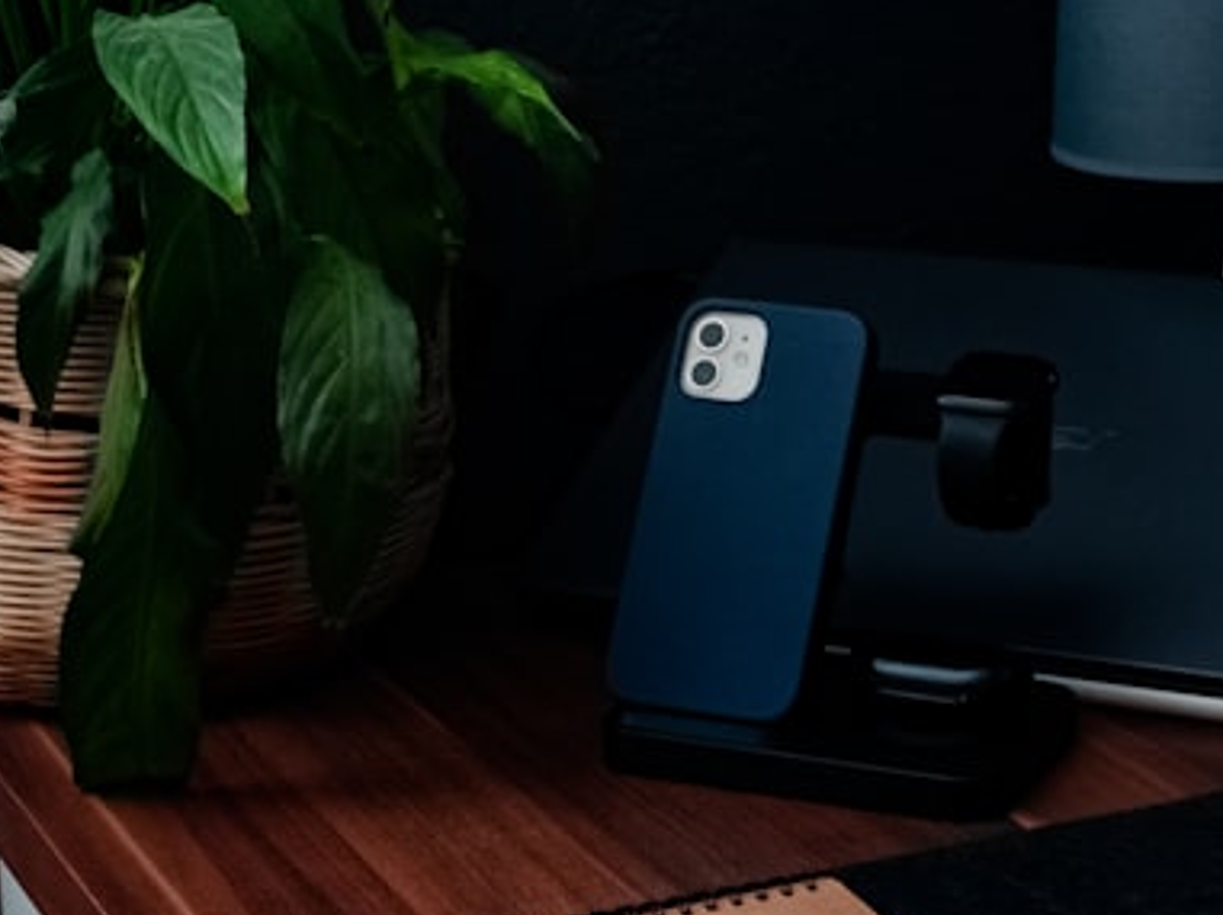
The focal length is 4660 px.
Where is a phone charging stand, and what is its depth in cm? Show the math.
Position in the image: (868, 740)
Opposite edges: (605, 749), (1070, 733)
Apparent span = sqrt((1070 - 605)^2 + (749 - 733)^2) = 465 px
True span ≈ 16.1 cm
Depth = focal length * true span / apparent span = 4660 * 16.1 / 465 = 161.3 cm
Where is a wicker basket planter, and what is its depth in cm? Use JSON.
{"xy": [24, 492], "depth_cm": 162.4}
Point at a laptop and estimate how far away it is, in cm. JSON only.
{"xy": [1157, 476], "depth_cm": 171.8}
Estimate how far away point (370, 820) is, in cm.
159.8
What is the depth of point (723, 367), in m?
1.647
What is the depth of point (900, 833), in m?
1.577
